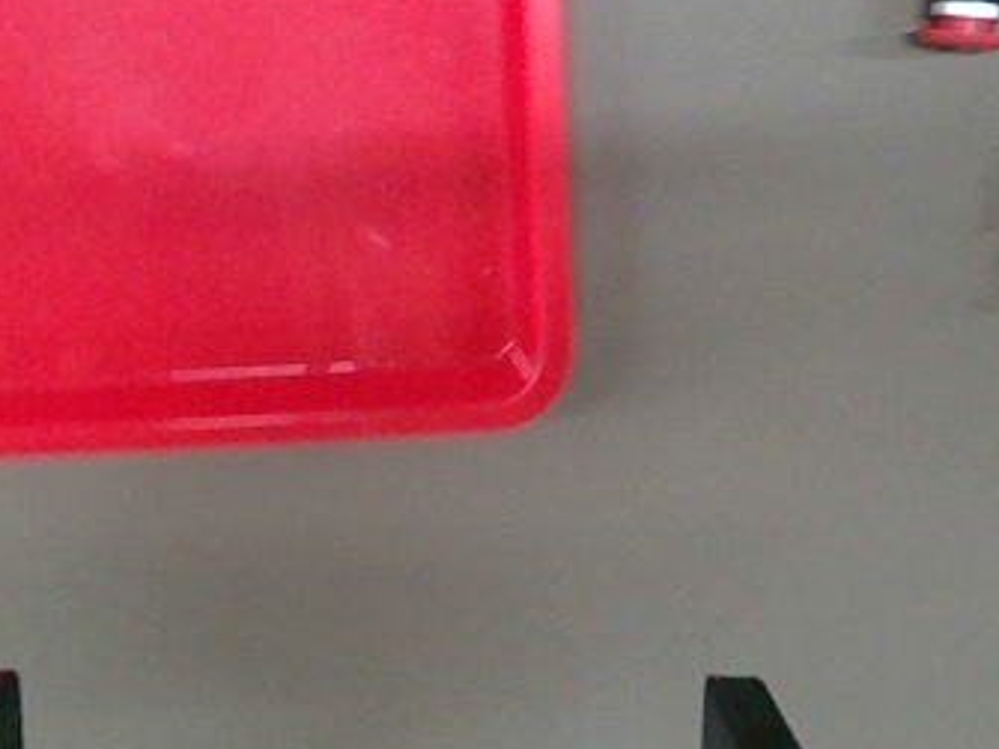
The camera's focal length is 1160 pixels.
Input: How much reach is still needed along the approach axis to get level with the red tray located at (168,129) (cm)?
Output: 36 cm.
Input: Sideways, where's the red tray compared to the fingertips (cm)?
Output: Left 11 cm.
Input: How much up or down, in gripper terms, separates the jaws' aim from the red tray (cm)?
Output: Up 9 cm.
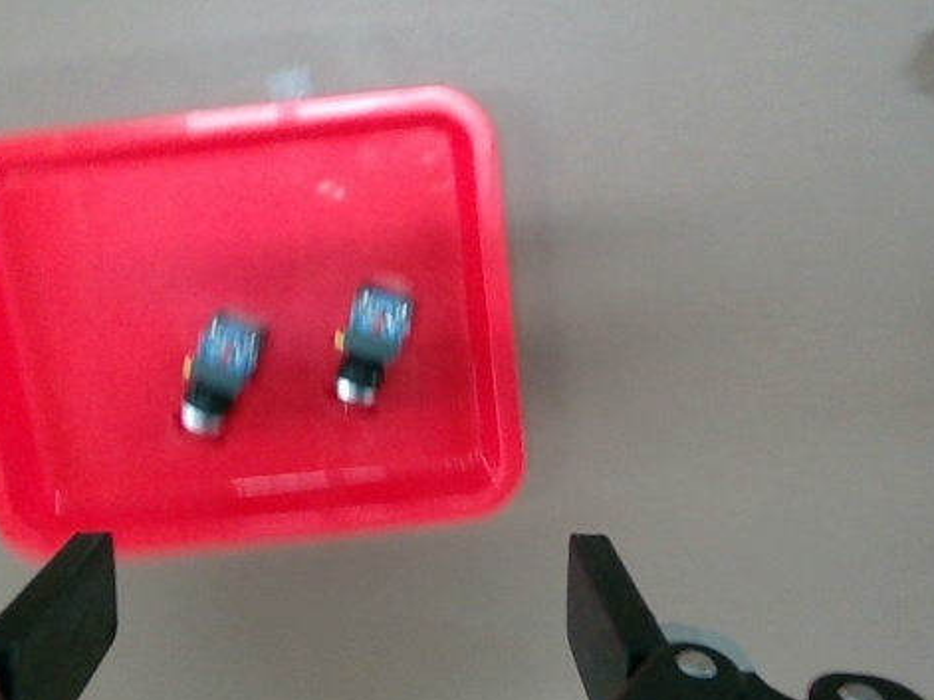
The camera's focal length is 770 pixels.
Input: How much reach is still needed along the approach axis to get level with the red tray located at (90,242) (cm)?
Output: 31 cm.
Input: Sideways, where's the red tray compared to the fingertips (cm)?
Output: Left 18 cm.
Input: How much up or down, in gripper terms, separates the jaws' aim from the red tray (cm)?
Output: Up 5 cm.
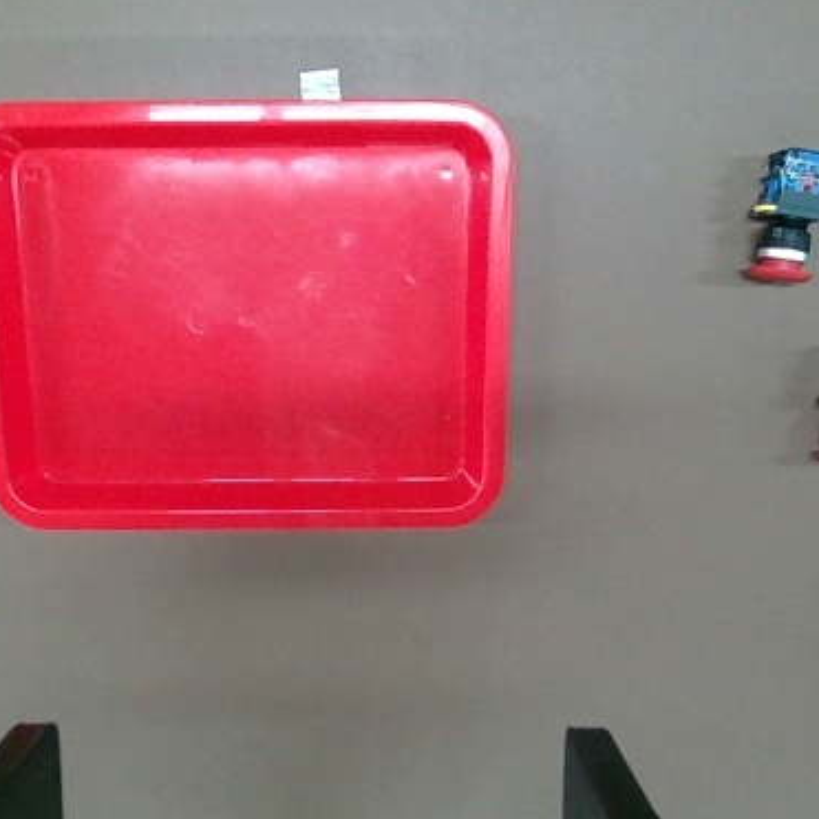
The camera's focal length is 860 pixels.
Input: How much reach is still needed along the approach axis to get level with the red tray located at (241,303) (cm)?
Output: 40 cm.
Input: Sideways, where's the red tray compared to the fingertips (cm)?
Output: Left 7 cm.
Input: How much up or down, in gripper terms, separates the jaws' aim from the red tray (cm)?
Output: Up 10 cm.
